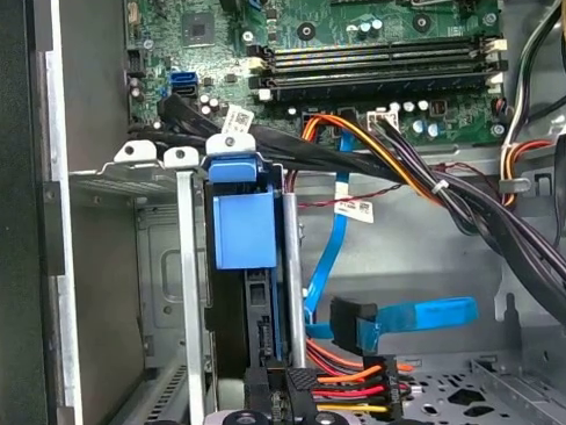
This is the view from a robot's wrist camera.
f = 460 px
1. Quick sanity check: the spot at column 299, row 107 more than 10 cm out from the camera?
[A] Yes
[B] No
A
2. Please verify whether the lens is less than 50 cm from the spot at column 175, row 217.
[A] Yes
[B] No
A
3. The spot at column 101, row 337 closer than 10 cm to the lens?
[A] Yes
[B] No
B
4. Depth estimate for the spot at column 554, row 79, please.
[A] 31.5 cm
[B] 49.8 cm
A
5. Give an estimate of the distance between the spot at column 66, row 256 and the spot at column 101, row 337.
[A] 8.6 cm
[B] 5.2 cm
A
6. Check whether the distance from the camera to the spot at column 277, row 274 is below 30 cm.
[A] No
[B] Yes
B
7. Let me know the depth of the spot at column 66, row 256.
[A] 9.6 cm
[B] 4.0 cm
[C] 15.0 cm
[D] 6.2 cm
C
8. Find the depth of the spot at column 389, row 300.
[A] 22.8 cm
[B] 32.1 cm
B
